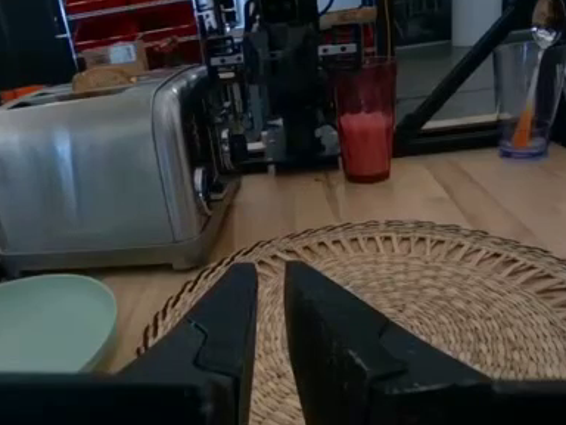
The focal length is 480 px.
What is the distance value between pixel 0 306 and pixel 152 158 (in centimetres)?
21.6

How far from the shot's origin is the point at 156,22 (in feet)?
14.446

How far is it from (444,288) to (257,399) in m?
0.190

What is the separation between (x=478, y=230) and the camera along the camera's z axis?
50.7 cm

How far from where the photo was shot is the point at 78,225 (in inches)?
18.95

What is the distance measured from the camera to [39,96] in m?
0.519

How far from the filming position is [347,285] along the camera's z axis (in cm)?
43.7

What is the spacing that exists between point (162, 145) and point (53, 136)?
0.369ft

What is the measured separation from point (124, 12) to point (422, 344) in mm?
4920

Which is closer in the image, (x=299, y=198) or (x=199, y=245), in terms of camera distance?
(x=199, y=245)

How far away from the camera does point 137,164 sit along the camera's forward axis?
0.453 meters

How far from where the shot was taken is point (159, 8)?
4.336 meters

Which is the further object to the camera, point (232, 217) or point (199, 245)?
point (232, 217)

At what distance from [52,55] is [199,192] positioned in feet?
15.426

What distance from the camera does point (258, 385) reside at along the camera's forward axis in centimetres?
32.7

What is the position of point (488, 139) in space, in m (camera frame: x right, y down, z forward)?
(0.310, -0.111, 0.756)

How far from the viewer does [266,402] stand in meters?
0.312

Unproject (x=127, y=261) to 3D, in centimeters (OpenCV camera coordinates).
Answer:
(-16.6, 5.3, 49.4)

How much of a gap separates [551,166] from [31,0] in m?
4.979

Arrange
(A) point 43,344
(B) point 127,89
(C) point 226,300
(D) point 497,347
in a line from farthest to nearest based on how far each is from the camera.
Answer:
(B) point 127,89
(A) point 43,344
(D) point 497,347
(C) point 226,300

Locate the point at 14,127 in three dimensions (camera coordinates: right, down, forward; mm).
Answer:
(-276, -87, 460)

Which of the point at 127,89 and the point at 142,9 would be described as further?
the point at 142,9

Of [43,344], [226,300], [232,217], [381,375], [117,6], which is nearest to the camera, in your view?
[381,375]
